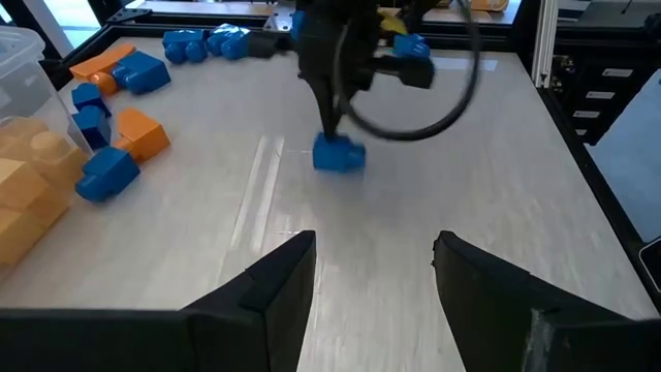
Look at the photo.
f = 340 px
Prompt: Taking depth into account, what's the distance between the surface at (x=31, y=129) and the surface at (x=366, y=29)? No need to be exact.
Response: 34 cm

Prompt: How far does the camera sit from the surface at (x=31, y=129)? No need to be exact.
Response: 33 cm

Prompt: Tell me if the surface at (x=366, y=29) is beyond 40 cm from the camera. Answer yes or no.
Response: no

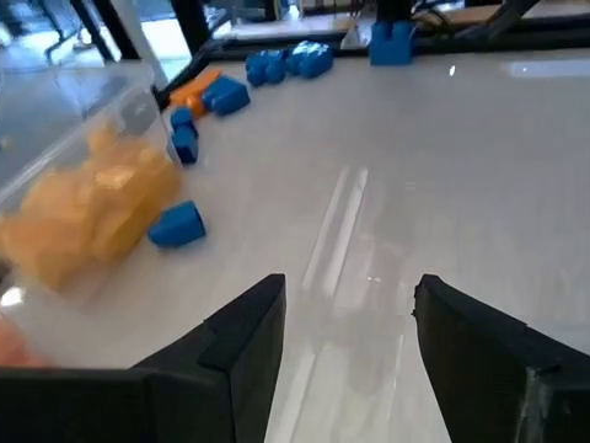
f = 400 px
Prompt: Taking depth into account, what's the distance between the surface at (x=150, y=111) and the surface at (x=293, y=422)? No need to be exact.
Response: 35 cm

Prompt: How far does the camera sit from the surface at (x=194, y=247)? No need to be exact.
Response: 44 cm

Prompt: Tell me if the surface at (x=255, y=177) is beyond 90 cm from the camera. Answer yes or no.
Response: no

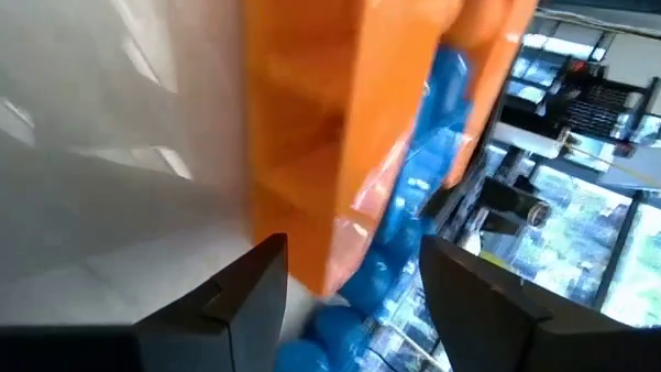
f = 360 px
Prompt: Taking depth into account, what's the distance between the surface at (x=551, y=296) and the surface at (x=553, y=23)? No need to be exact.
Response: 460 cm

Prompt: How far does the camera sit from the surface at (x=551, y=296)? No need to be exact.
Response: 7 cm

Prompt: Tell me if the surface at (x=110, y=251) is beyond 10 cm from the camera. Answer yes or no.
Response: no

